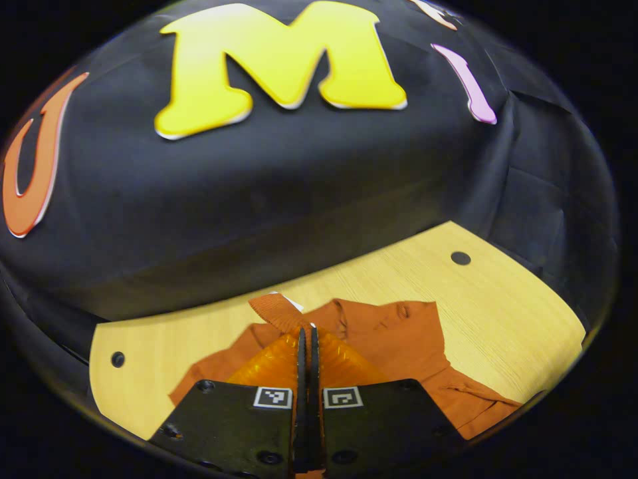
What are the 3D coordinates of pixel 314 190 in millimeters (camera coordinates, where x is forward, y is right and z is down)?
(298, -6, -80)

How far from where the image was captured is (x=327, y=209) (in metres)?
0.33

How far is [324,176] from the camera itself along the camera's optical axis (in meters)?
0.29

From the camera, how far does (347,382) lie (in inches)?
2.95

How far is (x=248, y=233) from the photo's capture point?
0.31 meters

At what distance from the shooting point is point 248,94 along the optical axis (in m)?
0.19

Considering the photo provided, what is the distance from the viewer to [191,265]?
0.972 ft

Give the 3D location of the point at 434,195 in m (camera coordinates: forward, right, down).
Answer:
(0.421, 0.260, -0.114)

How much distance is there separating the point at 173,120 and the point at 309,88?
17.8cm

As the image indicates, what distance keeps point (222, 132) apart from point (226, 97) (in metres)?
0.05

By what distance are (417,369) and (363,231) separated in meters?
0.29

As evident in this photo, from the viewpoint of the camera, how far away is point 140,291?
0.922 ft

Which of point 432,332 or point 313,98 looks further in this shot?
point 432,332

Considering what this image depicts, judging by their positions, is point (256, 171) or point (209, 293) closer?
point (256, 171)

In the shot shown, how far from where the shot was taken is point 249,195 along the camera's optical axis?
0.27 meters

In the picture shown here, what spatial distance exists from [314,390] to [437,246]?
50.6cm

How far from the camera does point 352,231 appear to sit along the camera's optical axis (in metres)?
0.38

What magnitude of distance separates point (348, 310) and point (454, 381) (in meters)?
0.23

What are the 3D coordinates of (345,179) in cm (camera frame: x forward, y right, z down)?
(30.5, 4.1, -10.1)

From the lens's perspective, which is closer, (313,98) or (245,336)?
(313,98)

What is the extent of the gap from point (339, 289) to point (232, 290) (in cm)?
21.1
